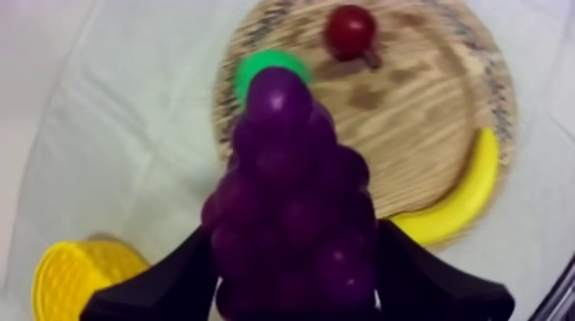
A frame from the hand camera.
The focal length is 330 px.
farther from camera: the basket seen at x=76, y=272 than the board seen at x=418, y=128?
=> Yes
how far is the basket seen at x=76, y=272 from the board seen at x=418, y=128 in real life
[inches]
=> Approx. 18.7 in
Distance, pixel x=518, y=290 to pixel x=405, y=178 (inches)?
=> Approx. 8.4 in
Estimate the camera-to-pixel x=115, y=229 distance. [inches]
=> Approx. 15.7 in
